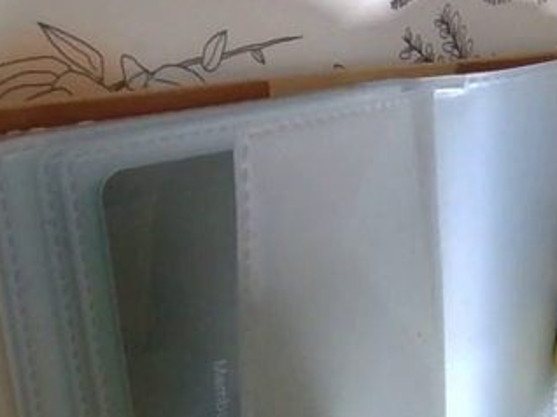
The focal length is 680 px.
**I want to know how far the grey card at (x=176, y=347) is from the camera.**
Roughly 8.7 cm.

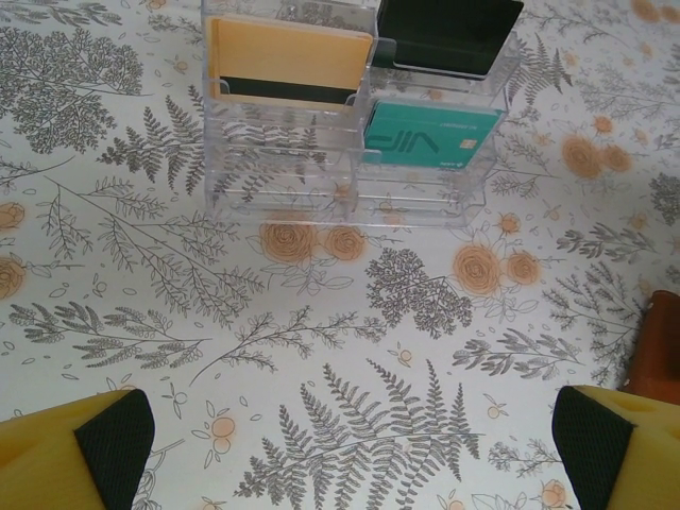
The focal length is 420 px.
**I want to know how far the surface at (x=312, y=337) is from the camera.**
Roughly 27.4 cm.

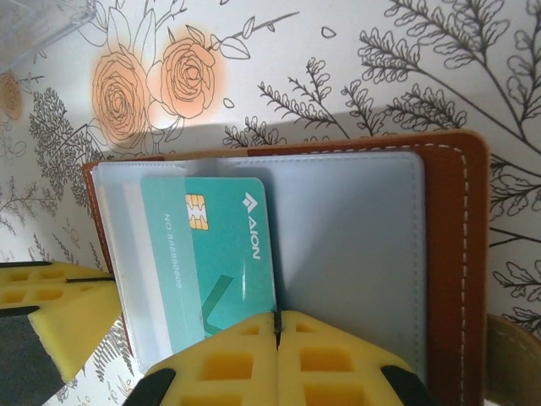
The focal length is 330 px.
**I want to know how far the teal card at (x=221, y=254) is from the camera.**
Roughly 9.9 cm.

